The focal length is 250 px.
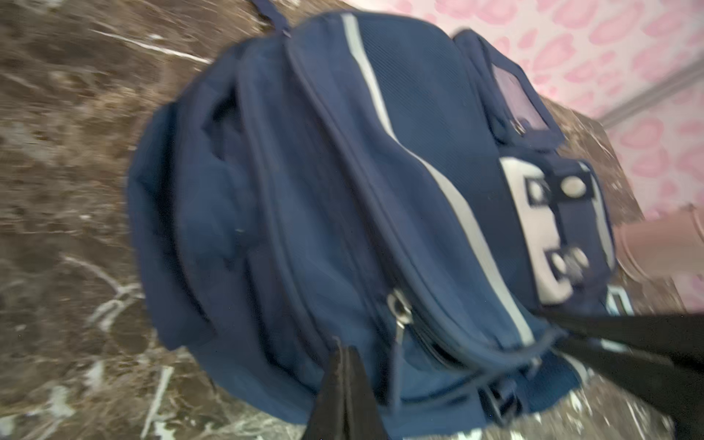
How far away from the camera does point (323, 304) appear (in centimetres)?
10.3

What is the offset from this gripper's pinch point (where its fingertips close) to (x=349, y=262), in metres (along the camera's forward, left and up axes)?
(0.019, -0.004, 0.033)

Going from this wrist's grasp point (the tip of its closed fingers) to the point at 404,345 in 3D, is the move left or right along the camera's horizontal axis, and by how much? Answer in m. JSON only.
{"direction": "right", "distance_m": 0.027}

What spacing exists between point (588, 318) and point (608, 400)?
340 mm

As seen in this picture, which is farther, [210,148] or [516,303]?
[210,148]

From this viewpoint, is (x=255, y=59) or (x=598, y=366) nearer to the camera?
(x=598, y=366)

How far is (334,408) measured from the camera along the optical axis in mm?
64

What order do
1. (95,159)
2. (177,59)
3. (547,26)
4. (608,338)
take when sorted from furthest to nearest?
(547,26) → (177,59) → (95,159) → (608,338)

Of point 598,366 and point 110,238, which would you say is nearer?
point 598,366

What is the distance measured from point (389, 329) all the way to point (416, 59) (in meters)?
0.194

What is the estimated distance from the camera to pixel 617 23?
0.454 m

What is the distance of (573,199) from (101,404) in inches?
14.41

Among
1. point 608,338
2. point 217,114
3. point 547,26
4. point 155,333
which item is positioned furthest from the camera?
point 547,26

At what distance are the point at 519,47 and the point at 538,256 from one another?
0.509m

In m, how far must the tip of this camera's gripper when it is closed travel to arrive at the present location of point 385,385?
0.026

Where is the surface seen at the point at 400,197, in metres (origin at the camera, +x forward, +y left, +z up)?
(0.126, -0.030, 0.011)

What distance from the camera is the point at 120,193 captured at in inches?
7.60

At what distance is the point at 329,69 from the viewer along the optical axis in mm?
157

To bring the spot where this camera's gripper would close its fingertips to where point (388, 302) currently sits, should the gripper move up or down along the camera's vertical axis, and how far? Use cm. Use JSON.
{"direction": "up", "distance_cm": 1.8}

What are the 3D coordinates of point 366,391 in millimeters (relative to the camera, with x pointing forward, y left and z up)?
(69, -7, -45)

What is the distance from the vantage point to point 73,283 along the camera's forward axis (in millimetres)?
166

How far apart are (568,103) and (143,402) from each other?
0.912 m

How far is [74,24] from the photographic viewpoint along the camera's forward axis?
0.223 m

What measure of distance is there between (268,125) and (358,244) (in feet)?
0.254

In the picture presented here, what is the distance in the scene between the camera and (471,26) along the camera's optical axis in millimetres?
456

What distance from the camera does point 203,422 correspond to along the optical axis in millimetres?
167

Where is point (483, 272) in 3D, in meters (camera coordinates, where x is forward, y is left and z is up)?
(0.111, -0.064, -0.022)
